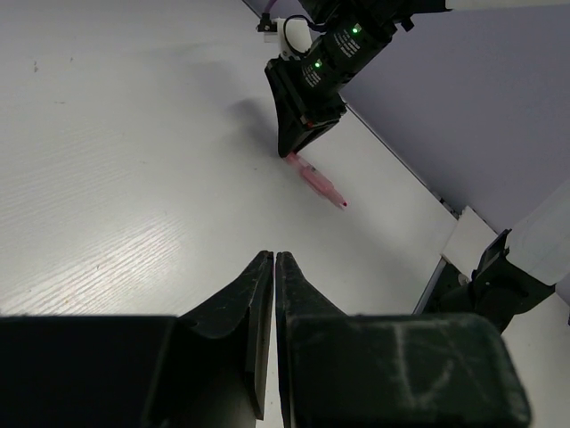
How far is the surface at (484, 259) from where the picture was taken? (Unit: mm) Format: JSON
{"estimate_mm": 418}
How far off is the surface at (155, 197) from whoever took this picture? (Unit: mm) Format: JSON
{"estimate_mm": 365}
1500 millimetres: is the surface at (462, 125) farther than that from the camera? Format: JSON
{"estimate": false}
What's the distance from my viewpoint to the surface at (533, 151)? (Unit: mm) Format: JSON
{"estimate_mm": 590}
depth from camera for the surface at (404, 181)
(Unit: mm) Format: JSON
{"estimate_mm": 629}
